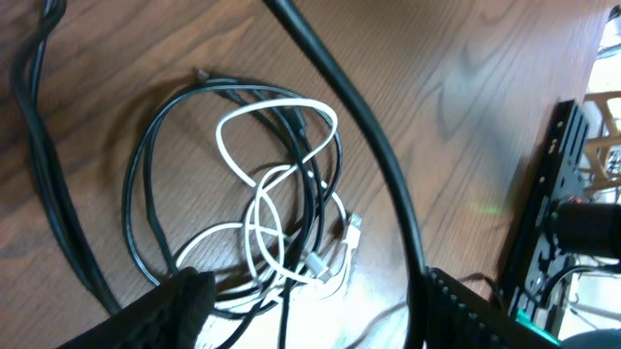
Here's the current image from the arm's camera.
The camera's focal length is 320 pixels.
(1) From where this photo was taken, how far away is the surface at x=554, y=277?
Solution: 0.396 m
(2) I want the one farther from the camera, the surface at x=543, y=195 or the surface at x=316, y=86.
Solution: The surface at x=543, y=195
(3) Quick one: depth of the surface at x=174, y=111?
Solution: 0.204 m
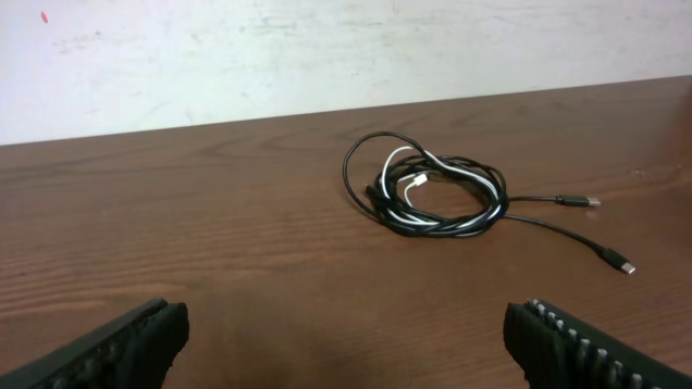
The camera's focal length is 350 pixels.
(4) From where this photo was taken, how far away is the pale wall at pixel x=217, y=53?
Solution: 0.531 m
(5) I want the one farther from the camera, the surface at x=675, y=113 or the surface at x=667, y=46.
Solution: The surface at x=667, y=46
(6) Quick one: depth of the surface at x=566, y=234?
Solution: 0.362 m
